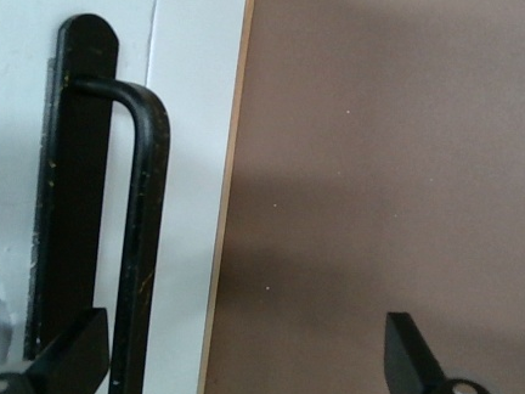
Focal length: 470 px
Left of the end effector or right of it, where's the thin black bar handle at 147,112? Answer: Pretty sure it's left.
